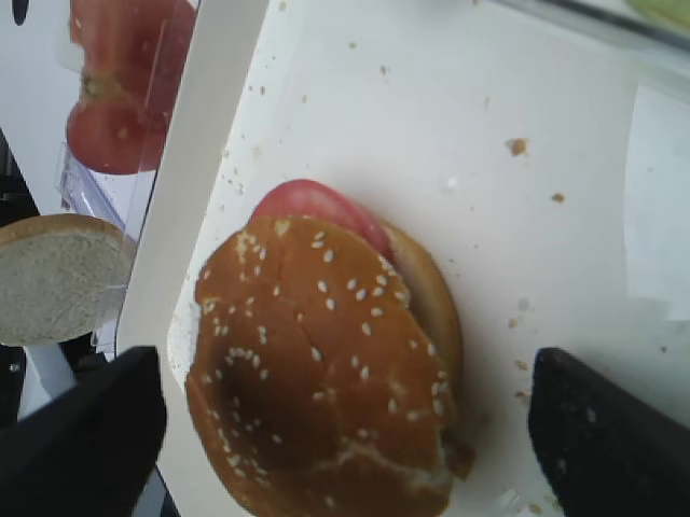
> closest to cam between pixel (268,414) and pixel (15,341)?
Pixel (268,414)
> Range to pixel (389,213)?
0.169 m
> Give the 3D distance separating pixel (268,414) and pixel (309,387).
0.014 m
